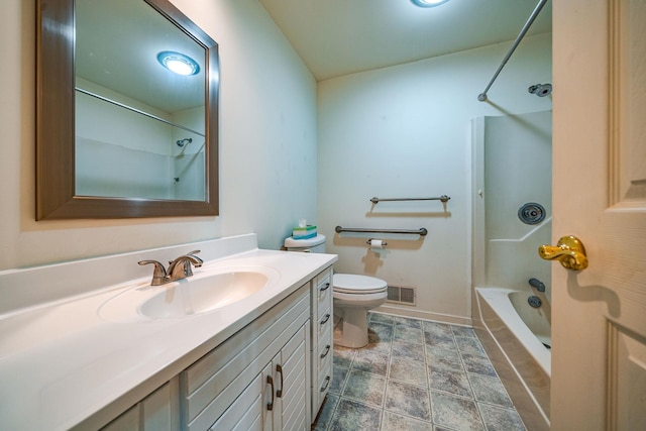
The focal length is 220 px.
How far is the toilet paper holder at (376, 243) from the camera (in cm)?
196.2
